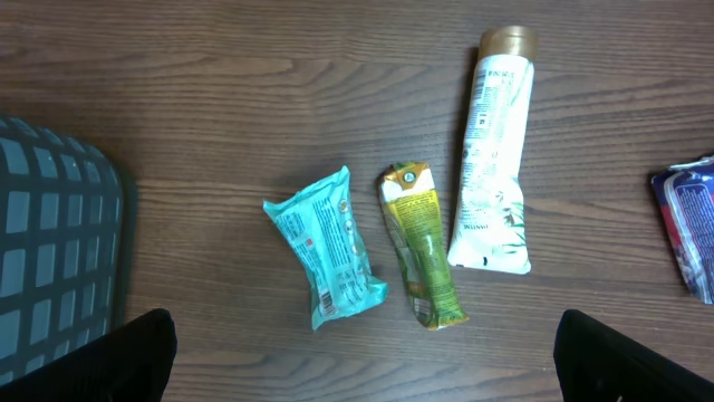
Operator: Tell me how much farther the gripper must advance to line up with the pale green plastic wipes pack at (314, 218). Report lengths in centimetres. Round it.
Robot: Around 21 cm to go.
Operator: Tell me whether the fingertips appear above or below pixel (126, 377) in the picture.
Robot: The fingertips appear above pixel (126, 377) in the picture.
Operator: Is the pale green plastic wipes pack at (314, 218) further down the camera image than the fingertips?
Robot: No.
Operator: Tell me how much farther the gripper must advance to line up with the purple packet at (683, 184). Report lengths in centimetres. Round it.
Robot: Around 22 cm to go.
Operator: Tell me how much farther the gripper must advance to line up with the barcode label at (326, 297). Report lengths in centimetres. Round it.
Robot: Around 18 cm to go.
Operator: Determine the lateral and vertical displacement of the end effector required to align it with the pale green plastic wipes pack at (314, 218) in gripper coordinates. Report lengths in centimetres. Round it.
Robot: The alignment correction needed for the pale green plastic wipes pack at (314, 218) in gripper coordinates is 4 cm to the left and 8 cm down.
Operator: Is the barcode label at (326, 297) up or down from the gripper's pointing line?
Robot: For pointing at the barcode label at (326, 297), the required vertical shift in the gripper's frame is down.
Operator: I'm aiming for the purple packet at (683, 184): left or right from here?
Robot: right
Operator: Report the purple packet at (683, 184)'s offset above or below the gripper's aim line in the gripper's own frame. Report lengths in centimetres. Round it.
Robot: The up/down move of the end effector in its own frame that lines it up with the purple packet at (683, 184) is 5 cm down.
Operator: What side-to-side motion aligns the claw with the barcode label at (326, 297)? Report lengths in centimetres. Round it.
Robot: For the barcode label at (326, 297): 3 cm to the left.
